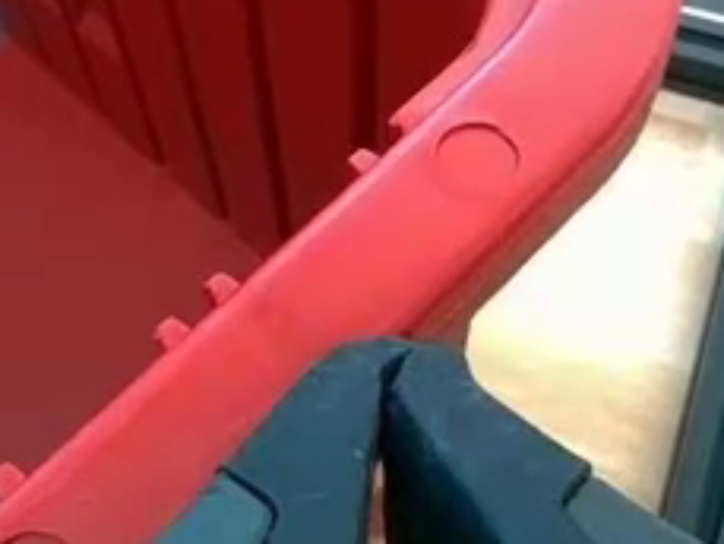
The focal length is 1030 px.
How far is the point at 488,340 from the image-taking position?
32.6 cm

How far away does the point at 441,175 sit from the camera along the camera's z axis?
0.12 meters

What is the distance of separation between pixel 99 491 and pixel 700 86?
0.30 meters

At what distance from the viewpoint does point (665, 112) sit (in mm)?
355

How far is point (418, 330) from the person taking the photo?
0.381ft

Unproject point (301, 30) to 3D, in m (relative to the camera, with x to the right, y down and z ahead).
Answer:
(-0.012, -0.048, 0.203)

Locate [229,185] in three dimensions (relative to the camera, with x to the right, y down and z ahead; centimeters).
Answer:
(-3.8, -2.5, 29.3)

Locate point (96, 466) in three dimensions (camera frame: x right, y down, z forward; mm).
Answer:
(-28, 20, 106)

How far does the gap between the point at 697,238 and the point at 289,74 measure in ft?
0.56

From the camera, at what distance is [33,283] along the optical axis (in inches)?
12.55

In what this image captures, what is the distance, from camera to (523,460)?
0.08 meters

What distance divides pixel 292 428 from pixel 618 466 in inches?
9.51

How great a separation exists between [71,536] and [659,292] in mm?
257

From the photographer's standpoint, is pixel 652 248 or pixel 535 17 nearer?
pixel 535 17

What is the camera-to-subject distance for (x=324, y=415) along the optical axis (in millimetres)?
87

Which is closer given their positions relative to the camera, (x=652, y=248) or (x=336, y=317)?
(x=336, y=317)

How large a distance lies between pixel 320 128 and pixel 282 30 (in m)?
0.03

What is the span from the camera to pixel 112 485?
106 millimetres

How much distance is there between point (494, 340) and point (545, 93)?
0.678 ft

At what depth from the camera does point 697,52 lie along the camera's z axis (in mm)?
352

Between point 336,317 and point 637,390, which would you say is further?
point 637,390
